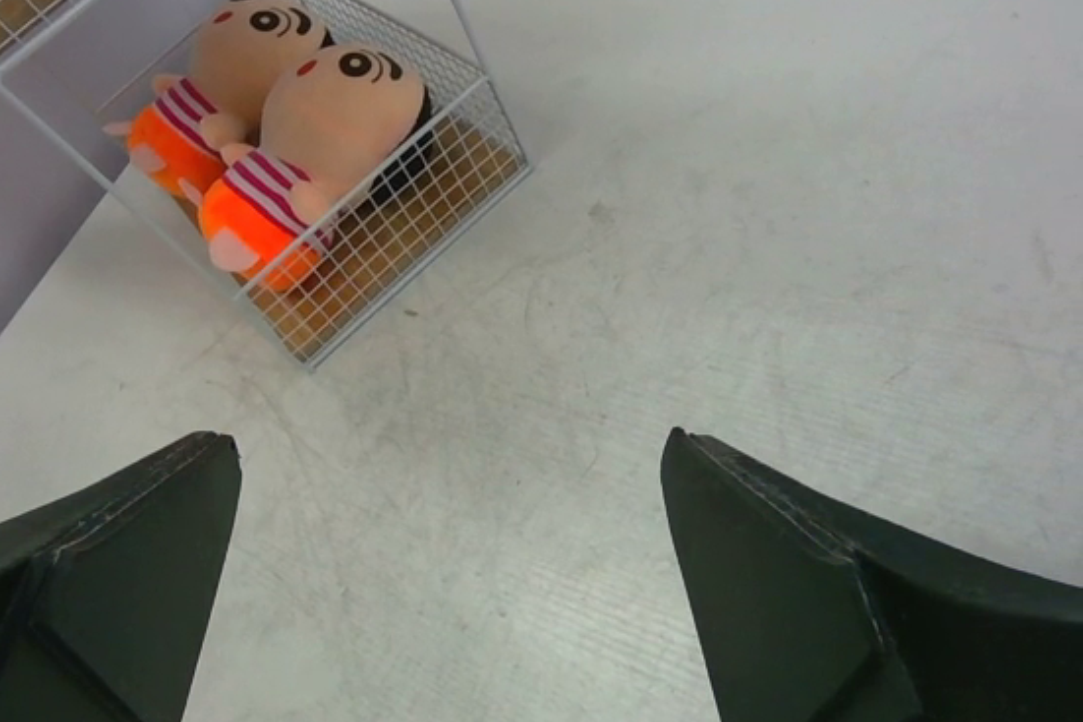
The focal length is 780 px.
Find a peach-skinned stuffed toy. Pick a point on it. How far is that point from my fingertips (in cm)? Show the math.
Where the fingertips would meet: pixel (434, 439), depth ~ 14.9 cm
Peach-skinned stuffed toy: pixel (339, 113), depth ~ 45.4 cm
Ahead = object depth - fingertip depth = 45.4 - 14.9 = 30.5 cm
Right of the fingertips ~ -6.2 cm
Down from the fingertips ~ -15.3 cm
Total distance = sqrt(ahead**2 + right**2 + down**2) = sqrt(30.5**2 + (-6.2)**2 + (-15.3)**2) = 34.7 cm
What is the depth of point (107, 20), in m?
0.704
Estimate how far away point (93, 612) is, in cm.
9.0
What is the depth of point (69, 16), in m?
0.304
